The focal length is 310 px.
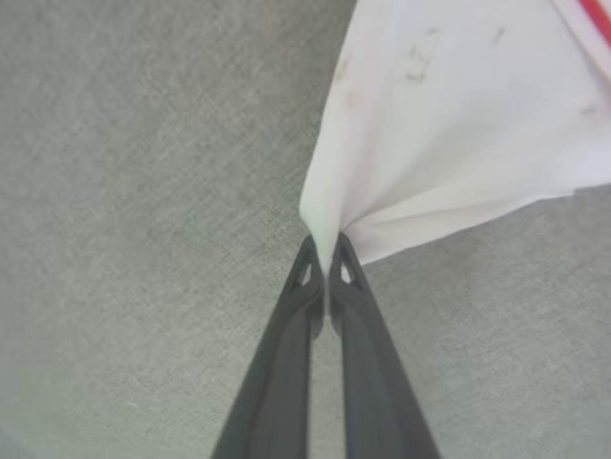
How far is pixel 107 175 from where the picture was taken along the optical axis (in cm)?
13.1

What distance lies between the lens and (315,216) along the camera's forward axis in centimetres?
10.4

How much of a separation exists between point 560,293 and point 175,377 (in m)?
0.182

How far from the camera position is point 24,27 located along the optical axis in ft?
0.393

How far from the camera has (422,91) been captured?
8.9 centimetres

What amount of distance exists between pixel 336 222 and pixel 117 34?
10.0 cm

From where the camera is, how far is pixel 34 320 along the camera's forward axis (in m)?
0.179

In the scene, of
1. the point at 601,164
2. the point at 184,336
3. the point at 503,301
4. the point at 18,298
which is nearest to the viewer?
the point at 601,164

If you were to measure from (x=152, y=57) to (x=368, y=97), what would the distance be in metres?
0.076

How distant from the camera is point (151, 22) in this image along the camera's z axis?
4.17 inches

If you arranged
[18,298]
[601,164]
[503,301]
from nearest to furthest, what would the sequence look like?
[601,164] < [503,301] < [18,298]

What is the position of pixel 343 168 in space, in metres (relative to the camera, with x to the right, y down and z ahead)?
(0.012, -0.019, 0.099)

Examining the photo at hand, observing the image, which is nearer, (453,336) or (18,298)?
(453,336)

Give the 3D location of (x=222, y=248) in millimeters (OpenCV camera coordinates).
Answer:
(-33, 7, 131)

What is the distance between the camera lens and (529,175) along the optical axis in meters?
0.090

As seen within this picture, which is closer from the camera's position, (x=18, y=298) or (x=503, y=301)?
(x=503, y=301)

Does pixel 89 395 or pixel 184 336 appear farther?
pixel 89 395

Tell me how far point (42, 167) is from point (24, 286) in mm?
72

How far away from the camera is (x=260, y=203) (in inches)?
4.70

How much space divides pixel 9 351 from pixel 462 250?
0.260m

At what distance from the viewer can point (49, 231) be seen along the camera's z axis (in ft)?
0.493

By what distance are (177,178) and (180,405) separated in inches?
5.08

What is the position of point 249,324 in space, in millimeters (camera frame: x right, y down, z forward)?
(-25, 42, 143)
